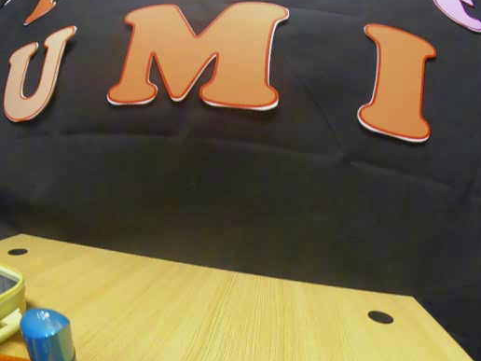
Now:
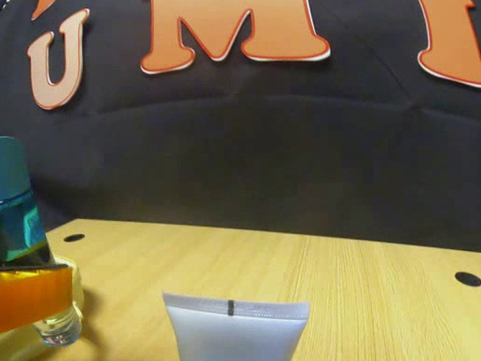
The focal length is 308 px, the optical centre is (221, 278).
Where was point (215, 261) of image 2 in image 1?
[145, 288]
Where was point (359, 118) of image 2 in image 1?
[294, 166]
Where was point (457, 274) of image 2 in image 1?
[370, 313]
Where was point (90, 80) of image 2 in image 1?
[59, 100]
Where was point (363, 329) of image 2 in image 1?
[272, 355]
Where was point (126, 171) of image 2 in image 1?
[74, 194]
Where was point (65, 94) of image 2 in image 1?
[33, 110]
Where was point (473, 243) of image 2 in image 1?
[388, 286]
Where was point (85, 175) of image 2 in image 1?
[36, 193]
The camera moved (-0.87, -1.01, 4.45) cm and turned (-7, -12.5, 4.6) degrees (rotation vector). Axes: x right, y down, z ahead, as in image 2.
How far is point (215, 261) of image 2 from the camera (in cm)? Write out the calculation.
Match in image 1: (145, 288)
Lens distortion: small
Without the rotation = (145, 288) rotated by (7, 12.5, -4.6) degrees = (213, 254)
Disparity in y = 254 − 261 = -7 px, too small to triangulate
Depth ≈ 53.1 cm
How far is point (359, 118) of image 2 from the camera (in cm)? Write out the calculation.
Match in image 1: (294, 166)
Lens distortion: too large to triangulate
Depth ≈ 41.7 cm
